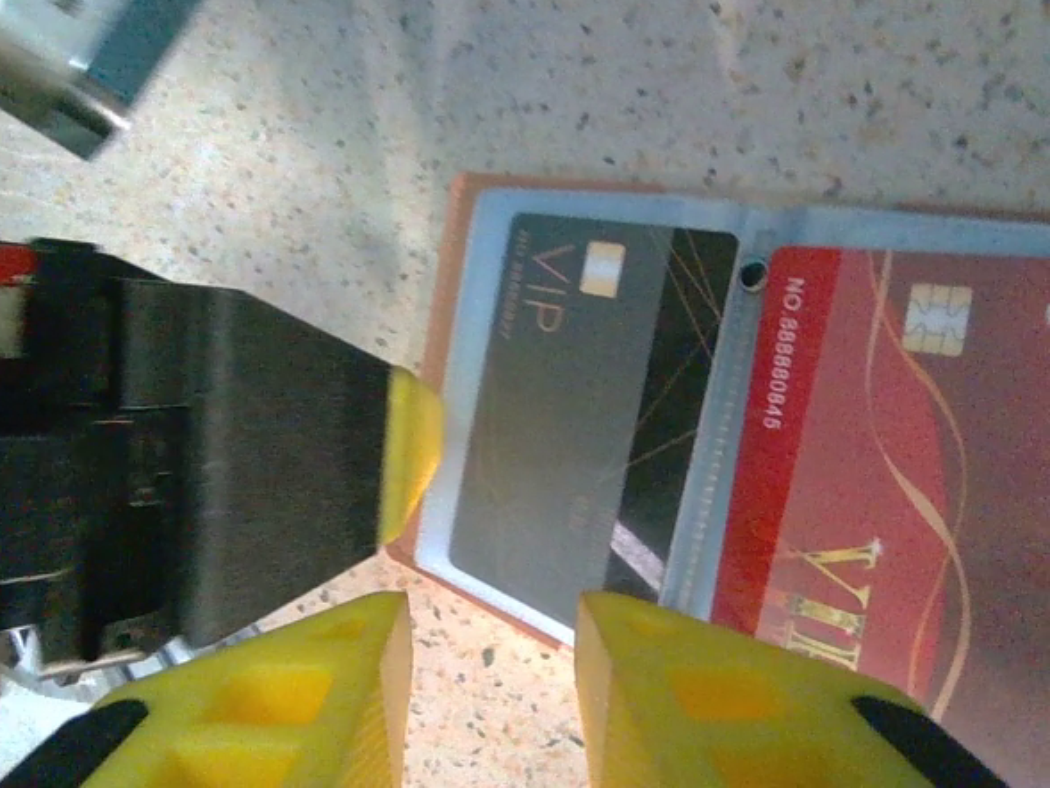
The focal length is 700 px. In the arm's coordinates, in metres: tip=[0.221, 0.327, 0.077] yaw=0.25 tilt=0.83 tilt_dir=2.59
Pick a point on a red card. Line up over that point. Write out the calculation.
Red card: at (872, 521)
Spot straight below the gripper: (670, 561)
Offset right in the image ≈ 0.037 m
Offset up in the image ≈ 0.011 m
Image right, in the arm's axes = (cos(yaw), sin(yaw)) = (cos(0.25), sin(0.25)) = (0.969, 0.247)
Image up, in the arm's axes = (-sin(yaw), cos(yaw)) = (-0.247, 0.969)
Move = offset right × image right + offset up × image up = 0.037 × (0.969, 0.247) + 0.011 × (-0.247, 0.969) = (0.033, 0.020) m
Target = tip + move = (0.221, 0.327) + (0.033, 0.020) = (0.254, 0.347) m
Length of the move = √(0.033² + 0.020²) = 0.039 m
Lined up before moving (within 0.02 m)? 0.039 ≥ 0.02, so no
